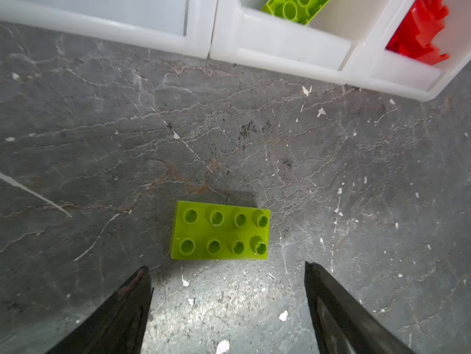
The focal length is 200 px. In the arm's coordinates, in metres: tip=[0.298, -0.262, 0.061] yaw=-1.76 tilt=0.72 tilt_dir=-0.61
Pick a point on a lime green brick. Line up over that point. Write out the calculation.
Lime green brick: pixel (216, 231)
Spot straight below the gripper: (214, 266)
Offset right in the image ≈ 0.001 m
Offset up in the image ≈ 0.018 m
Image right, in the arm's axes = (cos(yaw), sin(yaw)) = (cos(-1.76), sin(-1.76)) = (-0.188, -0.982)
Image up, in the arm's axes = (-sin(yaw), cos(yaw)) = (0.982, -0.188)
Move = offset right × image right + offset up × image up = 0.001 × (-0.188, -0.982) + 0.018 × (0.982, -0.188) = (0.017, -0.004) m
Goal = tip + move = (0.298, -0.262) + (0.017, -0.004) = (0.315, -0.266) m
Distance to move = √(0.017² + (-0.004)²) = 0.017 m
Lined up to begin with (within 0.02 m)? 0.017 < 0.02, so yes
